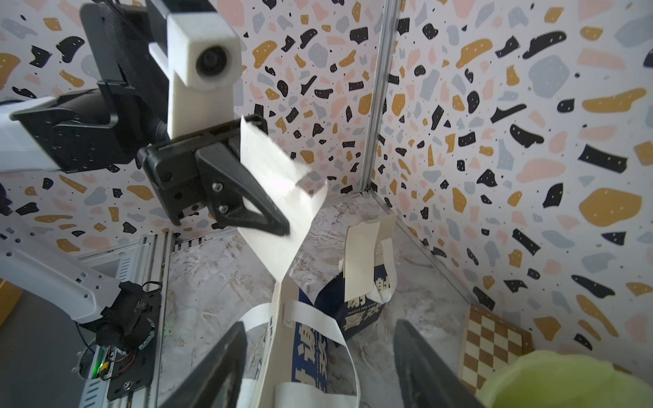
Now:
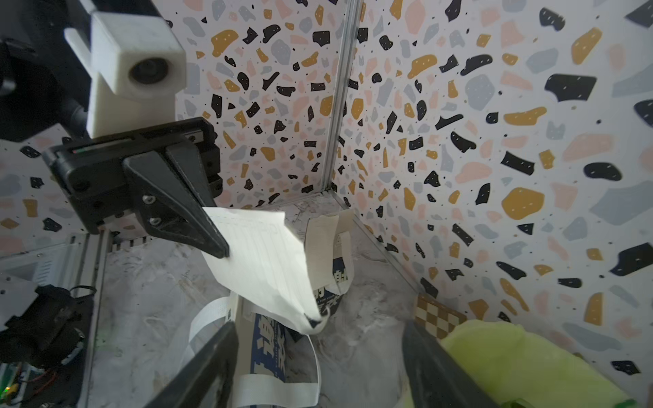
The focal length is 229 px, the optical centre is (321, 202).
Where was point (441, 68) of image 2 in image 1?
[497, 53]
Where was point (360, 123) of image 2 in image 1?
[402, 120]
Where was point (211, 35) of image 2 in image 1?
[252, 48]
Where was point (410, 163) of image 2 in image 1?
[460, 161]
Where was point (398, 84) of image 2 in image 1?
[445, 75]
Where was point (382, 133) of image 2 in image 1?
[426, 130]
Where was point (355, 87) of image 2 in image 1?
[396, 82]
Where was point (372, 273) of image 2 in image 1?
[417, 280]
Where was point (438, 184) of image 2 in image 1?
[494, 183]
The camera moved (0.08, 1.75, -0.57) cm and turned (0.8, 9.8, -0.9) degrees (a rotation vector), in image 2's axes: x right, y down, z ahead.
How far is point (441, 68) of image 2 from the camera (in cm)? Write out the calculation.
Match in image 1: (497, 53)
Lens distortion: small, but non-square pixels can throw off triangulation
Depth ~ 50.2 cm
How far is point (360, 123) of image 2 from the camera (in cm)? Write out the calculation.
Match in image 1: (402, 120)
Lens distortion: small
Without the rotation = (402, 120) rotated by (-0.8, -9.8, 0.9) degrees = (361, 128)
Disparity in y = 128 - 123 = 5 px, too small to triangulate
Depth ~ 75.1 cm
